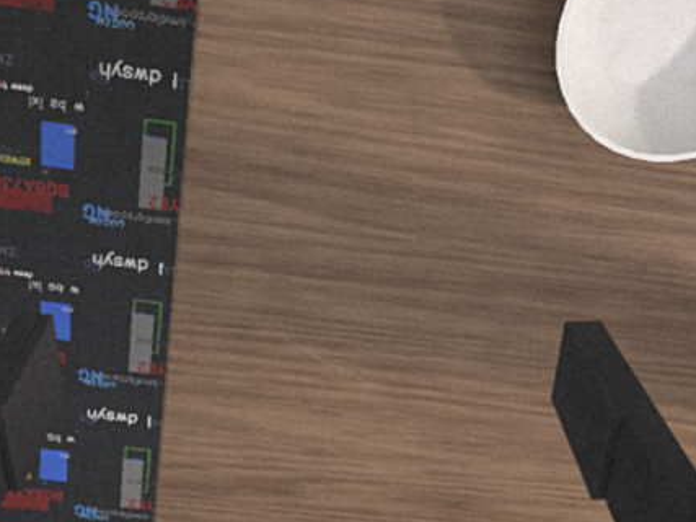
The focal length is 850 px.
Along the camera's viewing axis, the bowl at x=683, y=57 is 42 cm out.
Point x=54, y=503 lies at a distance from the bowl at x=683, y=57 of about 153 cm.
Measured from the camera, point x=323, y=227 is 46 cm away.
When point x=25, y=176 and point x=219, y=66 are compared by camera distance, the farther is point x=25, y=176.
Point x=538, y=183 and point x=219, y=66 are 18 cm apart.
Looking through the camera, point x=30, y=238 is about 138 cm away.
